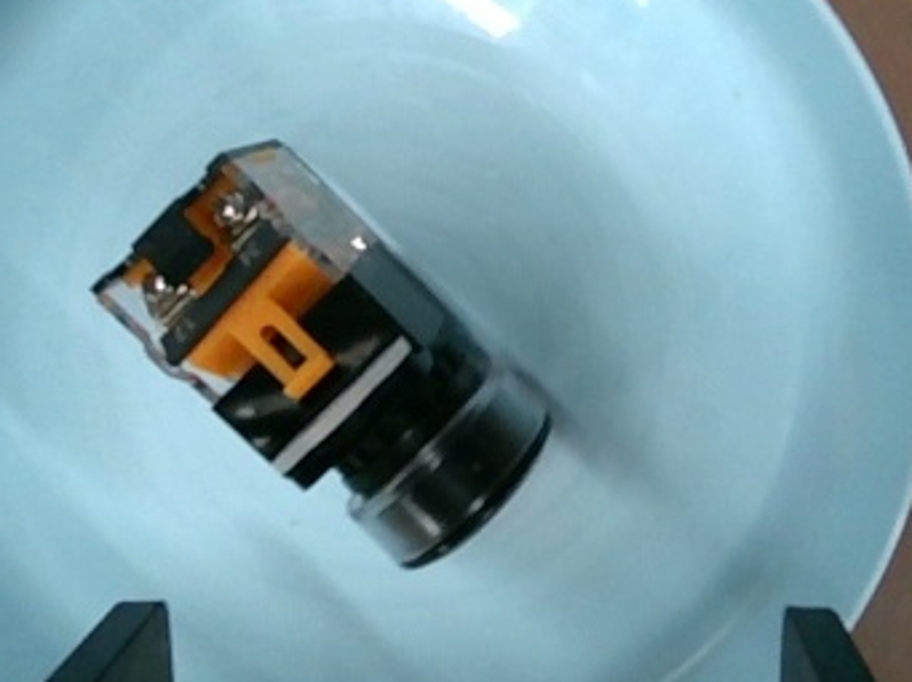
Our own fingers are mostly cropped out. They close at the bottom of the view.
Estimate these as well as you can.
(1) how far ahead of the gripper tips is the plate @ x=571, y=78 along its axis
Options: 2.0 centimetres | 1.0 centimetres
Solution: 2.0 centimetres
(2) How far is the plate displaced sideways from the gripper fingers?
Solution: Right 1.5 centimetres
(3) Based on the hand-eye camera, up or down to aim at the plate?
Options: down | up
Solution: up
